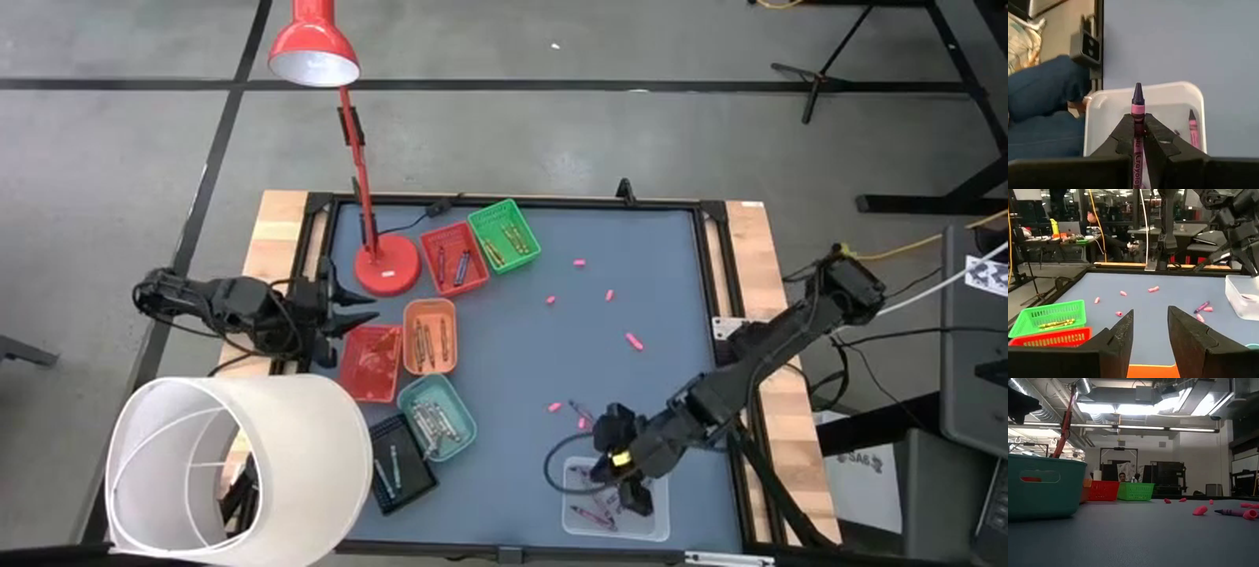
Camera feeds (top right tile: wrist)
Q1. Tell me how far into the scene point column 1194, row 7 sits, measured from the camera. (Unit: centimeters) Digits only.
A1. 24.7

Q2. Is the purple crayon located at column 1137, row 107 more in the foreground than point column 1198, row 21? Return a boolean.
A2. True

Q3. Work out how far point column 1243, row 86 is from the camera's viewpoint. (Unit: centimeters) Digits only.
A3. 19.9

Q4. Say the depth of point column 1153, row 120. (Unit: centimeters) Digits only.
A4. 9.3

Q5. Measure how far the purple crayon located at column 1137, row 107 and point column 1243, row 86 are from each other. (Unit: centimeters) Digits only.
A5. 15.5

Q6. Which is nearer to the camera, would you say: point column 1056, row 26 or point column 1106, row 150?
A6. point column 1106, row 150

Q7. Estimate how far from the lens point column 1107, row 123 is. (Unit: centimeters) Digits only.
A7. 24.8

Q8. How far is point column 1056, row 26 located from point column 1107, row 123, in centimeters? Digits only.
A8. 271.3

